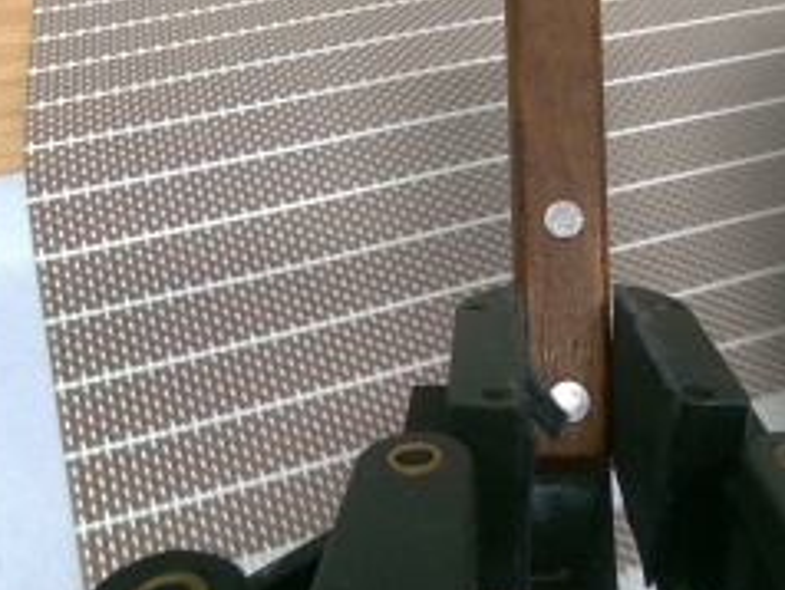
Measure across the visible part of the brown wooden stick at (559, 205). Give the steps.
Real span ≈ 1.3 cm
Edges: (512, 207), (604, 204)
Span in pixels = √((604 - 512)² + (207 - 204)²) = 92 px
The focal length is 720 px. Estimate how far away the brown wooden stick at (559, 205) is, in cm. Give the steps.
Depth = focal length × real span / span in pixels = 720 × 1.3 / 92 = 10.2 cm
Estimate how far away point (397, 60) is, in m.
0.156
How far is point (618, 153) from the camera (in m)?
0.154
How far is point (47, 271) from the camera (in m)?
0.133
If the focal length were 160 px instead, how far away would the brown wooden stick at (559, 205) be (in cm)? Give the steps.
Depth = focal length × real span / span in pixels = 160 × 1.3 / 92 = 2.3 cm
